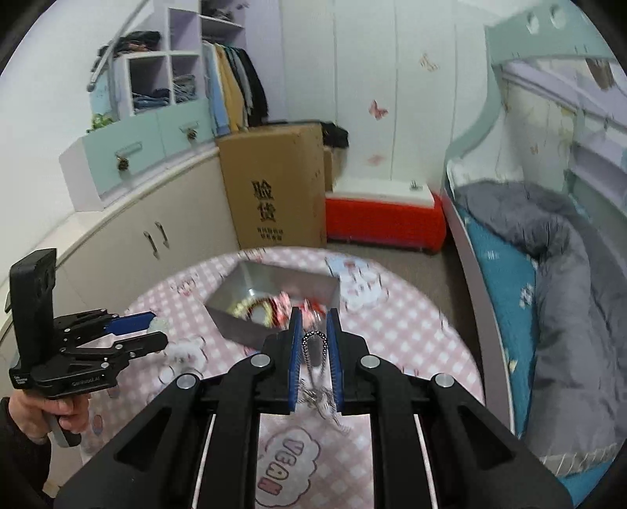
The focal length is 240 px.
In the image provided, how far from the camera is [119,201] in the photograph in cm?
65.5

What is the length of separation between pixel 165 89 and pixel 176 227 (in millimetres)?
660

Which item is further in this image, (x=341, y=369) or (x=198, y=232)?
(x=198, y=232)

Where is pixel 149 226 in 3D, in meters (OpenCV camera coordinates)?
(-0.611, -0.108, 0.758)

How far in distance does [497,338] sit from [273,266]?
71.7cm

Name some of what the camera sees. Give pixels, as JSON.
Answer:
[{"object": "dangling chain necklace", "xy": [314, 352]}]

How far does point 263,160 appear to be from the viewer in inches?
39.93

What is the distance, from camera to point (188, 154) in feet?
3.256

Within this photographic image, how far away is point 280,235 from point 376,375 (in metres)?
1.215

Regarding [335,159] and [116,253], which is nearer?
[116,253]

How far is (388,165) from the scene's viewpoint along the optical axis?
1.545 meters

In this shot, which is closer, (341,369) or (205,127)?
(341,369)

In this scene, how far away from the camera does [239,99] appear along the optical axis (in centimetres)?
111.2

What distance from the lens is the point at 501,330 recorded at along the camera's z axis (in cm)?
56.1

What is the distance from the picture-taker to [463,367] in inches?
9.19

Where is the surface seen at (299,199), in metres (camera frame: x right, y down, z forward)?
(-0.062, -0.261, 1.110)

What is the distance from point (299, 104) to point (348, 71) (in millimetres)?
412

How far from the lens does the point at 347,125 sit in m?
1.455
